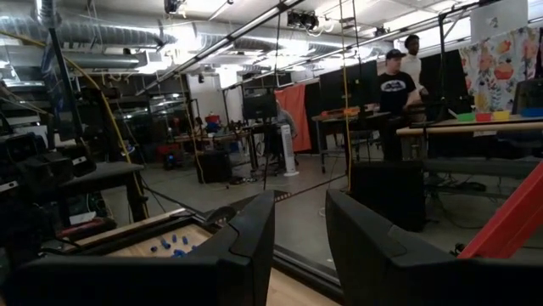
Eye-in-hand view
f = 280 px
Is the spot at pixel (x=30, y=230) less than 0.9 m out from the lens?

yes

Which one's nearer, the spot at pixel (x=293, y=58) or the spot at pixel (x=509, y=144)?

The spot at pixel (x=509, y=144), it seems.

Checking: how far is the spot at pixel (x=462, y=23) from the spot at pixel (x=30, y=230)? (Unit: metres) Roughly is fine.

I'd say 4.6 m.

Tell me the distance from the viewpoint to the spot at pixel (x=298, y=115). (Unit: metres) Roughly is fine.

Approximately 5.2 m.

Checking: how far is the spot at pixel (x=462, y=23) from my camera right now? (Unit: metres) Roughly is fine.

Maybe 3.5 m.

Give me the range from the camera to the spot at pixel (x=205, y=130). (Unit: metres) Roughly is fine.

Estimated at 5.1 m.

